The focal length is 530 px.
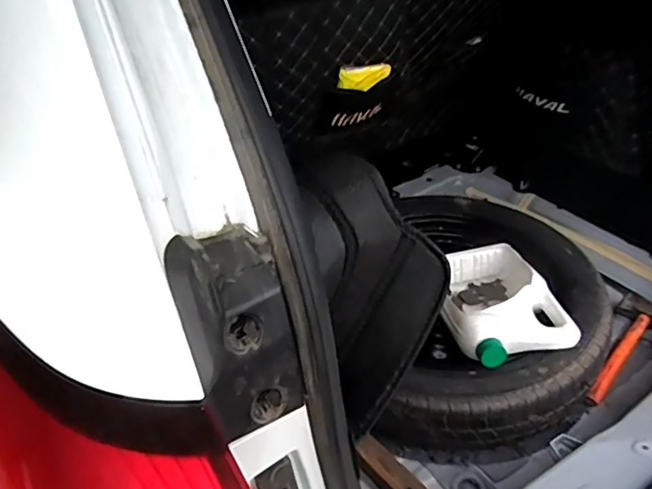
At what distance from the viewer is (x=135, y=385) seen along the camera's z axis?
0.281 meters

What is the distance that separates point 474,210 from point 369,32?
0.516 metres

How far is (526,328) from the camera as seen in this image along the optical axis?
0.958 meters

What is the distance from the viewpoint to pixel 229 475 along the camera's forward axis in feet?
0.844

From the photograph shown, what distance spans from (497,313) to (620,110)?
2.163 feet

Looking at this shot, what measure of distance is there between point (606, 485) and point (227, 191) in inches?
25.29

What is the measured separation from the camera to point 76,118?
1.331 ft

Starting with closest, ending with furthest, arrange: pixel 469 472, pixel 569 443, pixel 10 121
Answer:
pixel 10 121 → pixel 569 443 → pixel 469 472

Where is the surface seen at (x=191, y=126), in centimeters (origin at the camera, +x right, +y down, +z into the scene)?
(-10.3, -9.1, 41.1)

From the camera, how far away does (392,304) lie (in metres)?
0.687

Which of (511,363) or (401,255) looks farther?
(511,363)

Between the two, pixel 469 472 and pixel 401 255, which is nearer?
pixel 401 255

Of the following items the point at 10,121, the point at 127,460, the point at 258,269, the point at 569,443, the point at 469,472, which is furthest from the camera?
the point at 469,472

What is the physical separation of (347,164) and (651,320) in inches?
34.70

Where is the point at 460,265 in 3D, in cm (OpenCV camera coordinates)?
(29.8, 4.6, 117.2)

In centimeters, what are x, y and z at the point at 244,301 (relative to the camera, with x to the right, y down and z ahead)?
(-5.7, 3.9, 37.3)

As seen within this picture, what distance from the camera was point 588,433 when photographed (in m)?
0.996

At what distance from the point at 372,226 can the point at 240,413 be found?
32.6cm

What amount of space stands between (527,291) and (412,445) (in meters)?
0.366

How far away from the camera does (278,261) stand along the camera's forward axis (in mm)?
395

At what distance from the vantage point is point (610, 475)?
2.328 feet

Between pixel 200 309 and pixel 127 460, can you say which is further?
pixel 200 309

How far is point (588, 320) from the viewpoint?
999 millimetres
